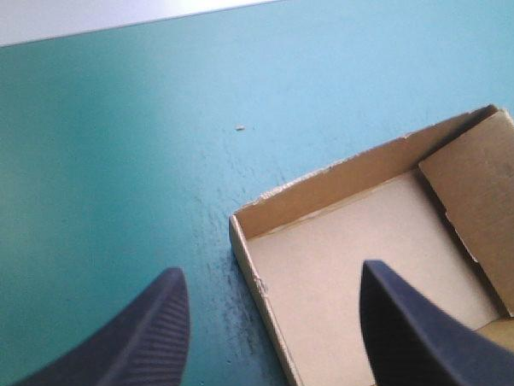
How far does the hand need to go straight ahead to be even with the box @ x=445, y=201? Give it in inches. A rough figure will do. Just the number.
13
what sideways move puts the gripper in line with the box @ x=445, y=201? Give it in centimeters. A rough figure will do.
right 19
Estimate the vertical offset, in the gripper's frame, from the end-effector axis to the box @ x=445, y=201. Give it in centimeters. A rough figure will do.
down 11
